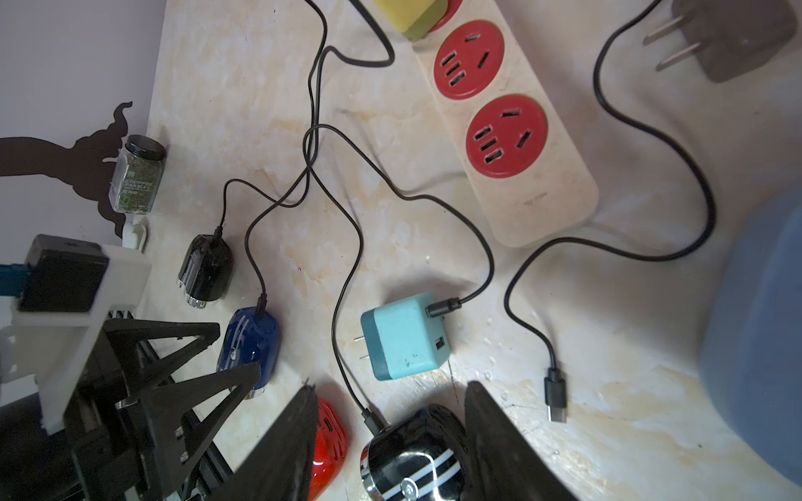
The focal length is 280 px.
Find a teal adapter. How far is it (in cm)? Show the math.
Location: (405, 336)
Opposite edges: (368, 349), (442, 327)
Size in the image = sqrt((442 - 368)^2 + (349 - 327)^2) = 77 px
Actual size ≈ 4.9 cm
Depth = focal length * actual size / size in the image = 280 * 4.9 / 77 = 17.8 cm
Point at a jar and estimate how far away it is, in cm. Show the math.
Location: (140, 160)
Opposite edges: (127, 213), (147, 137)
Size in the image = sqrt((147 - 127)^2 + (213 - 137)^2) = 79 px
Actual size ≈ 11.2 cm
Depth = focal length * actual size / size in the image = 280 * 11.2 / 79 = 39.7 cm
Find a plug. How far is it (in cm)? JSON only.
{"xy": [555, 383], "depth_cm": 14.3}
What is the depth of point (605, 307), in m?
0.137
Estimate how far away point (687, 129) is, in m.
0.124
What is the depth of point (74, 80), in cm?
43.9
